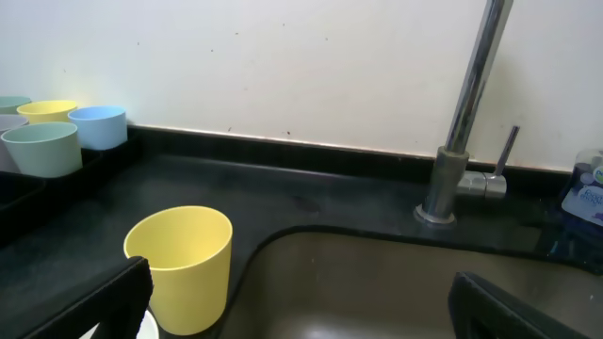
Input: If the gripper's fingertips are the origin and the axes are the camera's (x right, y up, z forward), what are the yellow cup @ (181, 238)'s coordinates in cm?
Output: (-10.6, -2.8, 17.1)
Input: Please determine the vector pointing from the gripper's fingertips to the tall faucet, with components in cm along the camera axes (x right, y up, z forward).
Output: (22.3, 1.6, 28.0)
